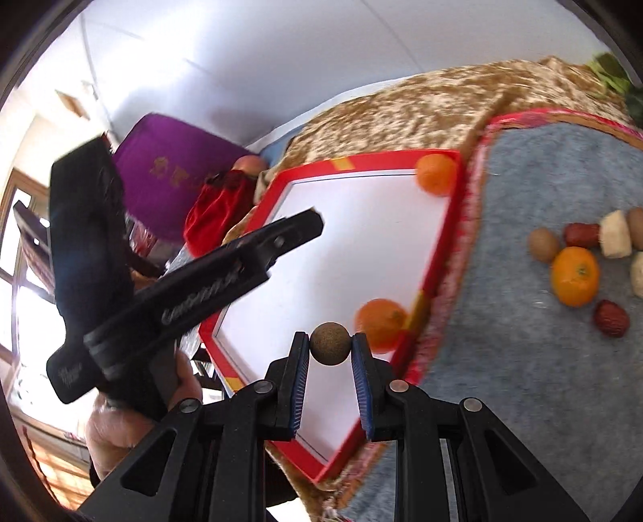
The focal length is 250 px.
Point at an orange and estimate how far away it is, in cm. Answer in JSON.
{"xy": [380, 319], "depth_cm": 14.0}
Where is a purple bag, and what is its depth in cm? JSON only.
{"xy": [164, 160], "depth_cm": 37.4}
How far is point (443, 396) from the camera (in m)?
0.120
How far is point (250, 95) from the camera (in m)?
0.438
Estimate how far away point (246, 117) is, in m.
0.533
